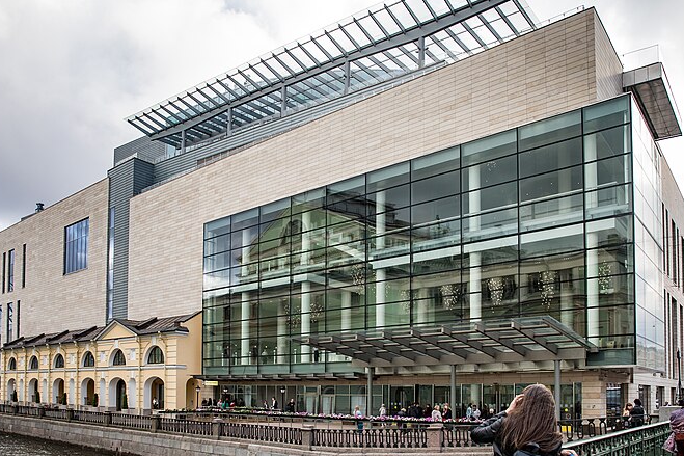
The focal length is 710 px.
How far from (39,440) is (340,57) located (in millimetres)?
29428

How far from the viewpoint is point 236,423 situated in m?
28.1

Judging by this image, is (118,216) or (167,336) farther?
(118,216)

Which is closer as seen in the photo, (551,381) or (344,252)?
(551,381)

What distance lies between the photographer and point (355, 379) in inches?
1370

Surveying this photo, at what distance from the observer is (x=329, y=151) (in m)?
38.1

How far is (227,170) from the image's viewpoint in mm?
45475

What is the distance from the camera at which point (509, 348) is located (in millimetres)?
25953

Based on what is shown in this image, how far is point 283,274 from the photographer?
129 ft

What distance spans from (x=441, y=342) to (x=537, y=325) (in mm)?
4468

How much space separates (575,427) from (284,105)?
3119 cm

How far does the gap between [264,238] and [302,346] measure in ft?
24.1

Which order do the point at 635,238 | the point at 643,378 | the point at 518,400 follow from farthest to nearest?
the point at 643,378, the point at 635,238, the point at 518,400

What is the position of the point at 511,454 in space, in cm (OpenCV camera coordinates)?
(105, 141, 441)

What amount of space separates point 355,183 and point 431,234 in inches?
245

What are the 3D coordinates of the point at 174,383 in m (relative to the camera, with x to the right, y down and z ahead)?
(-10.23, 9.53, 43.24)

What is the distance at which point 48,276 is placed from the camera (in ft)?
217

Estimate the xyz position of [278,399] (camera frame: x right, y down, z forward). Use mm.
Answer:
(-3576, 9670, 39930)

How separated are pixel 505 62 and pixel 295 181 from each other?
14.2 metres

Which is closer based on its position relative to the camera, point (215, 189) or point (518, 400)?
point (518, 400)

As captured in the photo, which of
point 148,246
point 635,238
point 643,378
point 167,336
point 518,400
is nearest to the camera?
point 518,400

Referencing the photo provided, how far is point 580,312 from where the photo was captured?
26.3 metres

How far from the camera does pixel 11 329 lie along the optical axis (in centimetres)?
7138
